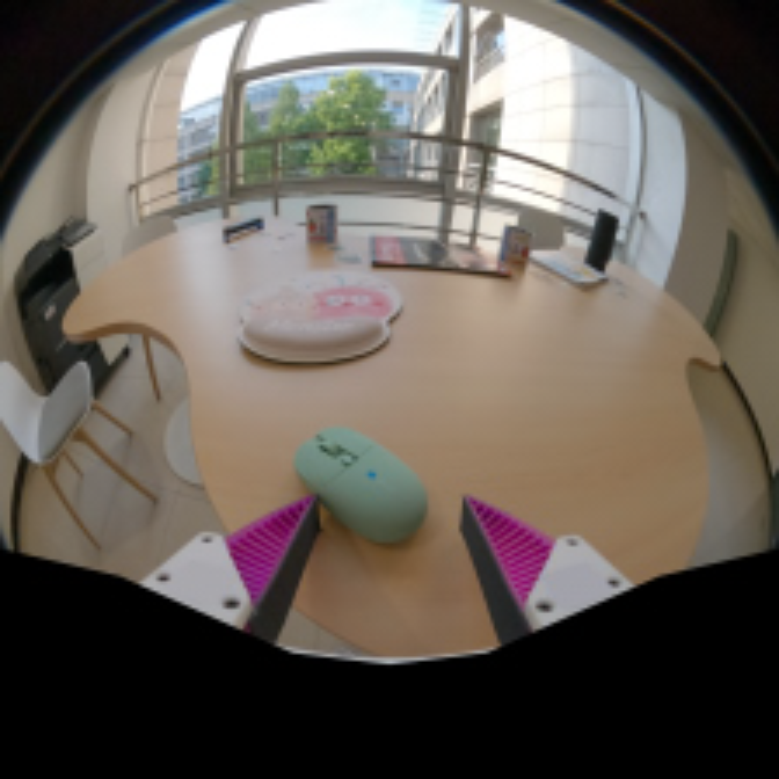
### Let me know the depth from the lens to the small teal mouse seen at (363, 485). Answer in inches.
7.0in.

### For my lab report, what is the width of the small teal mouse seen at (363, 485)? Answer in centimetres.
5.4cm.

